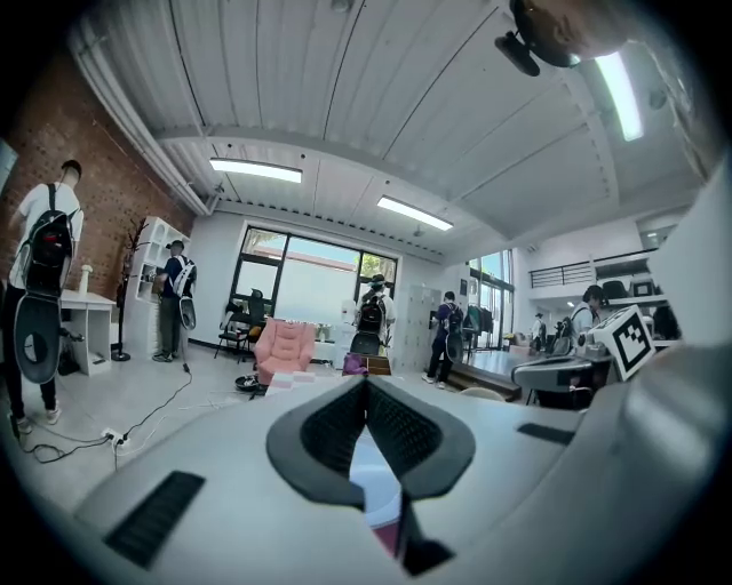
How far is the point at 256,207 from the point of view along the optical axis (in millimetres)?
2983

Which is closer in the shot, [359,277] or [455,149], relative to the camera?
[455,149]

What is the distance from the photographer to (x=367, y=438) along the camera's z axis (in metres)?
0.325

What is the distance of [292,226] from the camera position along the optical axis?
3.349 m

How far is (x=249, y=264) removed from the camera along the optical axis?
3.234 m

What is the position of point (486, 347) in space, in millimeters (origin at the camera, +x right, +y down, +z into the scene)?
(3848, 1796, 4688)

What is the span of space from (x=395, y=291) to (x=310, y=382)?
146.92 inches

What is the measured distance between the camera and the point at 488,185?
1790 mm

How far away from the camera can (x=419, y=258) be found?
14.076 feet

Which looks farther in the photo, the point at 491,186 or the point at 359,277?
the point at 359,277

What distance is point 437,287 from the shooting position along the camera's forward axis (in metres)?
4.394

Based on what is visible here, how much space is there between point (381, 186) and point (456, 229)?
1.767 m

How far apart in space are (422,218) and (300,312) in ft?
9.616

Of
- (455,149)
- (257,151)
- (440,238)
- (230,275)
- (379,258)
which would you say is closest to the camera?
(455,149)

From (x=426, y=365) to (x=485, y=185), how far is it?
11.592ft

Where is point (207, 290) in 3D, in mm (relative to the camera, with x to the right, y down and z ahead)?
(-3061, -15, 2665)

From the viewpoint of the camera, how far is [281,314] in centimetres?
338.7
